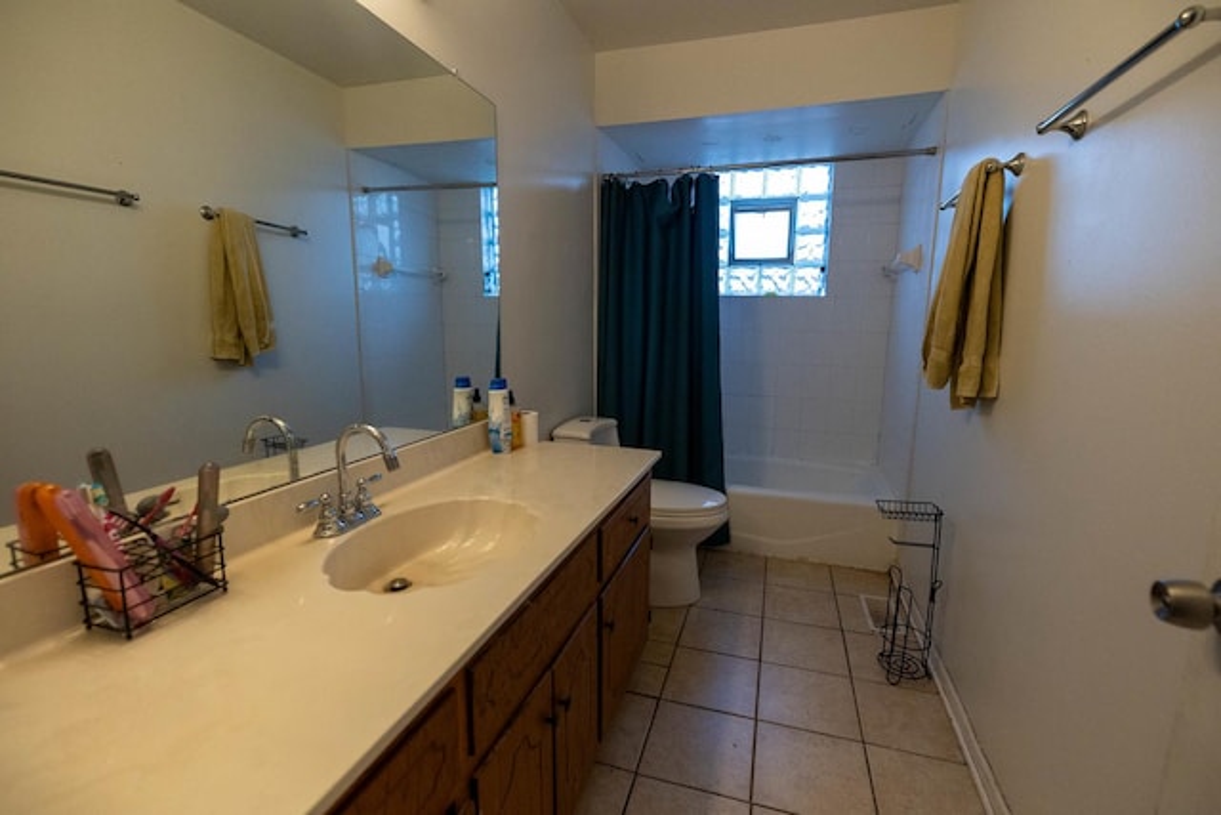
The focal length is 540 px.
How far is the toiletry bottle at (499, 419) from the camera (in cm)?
175.3
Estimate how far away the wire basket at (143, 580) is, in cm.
79.5
